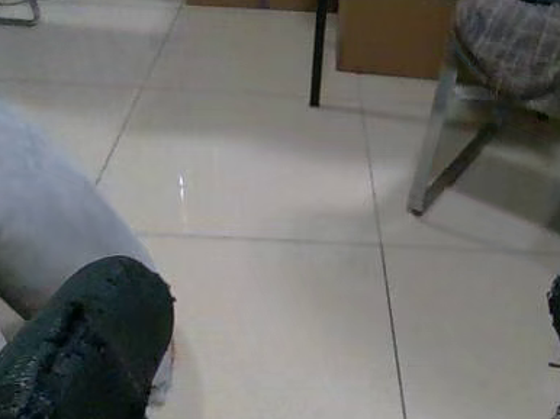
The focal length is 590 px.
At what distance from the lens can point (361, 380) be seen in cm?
82.3

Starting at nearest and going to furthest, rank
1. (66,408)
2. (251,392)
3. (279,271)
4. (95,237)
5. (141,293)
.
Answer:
1. (66,408)
2. (141,293)
3. (95,237)
4. (251,392)
5. (279,271)

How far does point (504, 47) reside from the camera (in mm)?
822

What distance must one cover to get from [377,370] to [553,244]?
0.452 metres

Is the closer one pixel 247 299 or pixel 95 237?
pixel 95 237

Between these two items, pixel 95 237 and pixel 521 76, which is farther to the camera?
pixel 521 76

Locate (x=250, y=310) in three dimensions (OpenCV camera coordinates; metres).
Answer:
(-0.045, 0.160, 0.922)

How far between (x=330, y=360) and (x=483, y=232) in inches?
16.51

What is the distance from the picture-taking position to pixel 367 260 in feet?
3.323

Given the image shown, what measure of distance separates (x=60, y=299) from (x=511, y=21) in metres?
0.863

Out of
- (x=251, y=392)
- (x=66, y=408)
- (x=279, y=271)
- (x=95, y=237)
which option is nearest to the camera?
(x=66, y=408)

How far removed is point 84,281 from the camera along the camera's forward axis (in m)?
0.087

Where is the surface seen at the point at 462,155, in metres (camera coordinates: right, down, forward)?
(0.401, -0.117, 1.280)

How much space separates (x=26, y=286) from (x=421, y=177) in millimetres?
698

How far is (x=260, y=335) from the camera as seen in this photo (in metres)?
0.884

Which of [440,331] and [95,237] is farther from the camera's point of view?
[440,331]

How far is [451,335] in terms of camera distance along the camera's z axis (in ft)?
2.902

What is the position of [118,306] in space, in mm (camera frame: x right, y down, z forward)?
(-22, 14, 83)

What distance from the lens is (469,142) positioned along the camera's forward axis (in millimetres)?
1326

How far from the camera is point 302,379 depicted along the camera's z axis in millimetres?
825

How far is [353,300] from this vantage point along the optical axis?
940 millimetres

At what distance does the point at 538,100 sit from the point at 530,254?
31.8 cm

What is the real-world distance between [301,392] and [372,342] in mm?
139
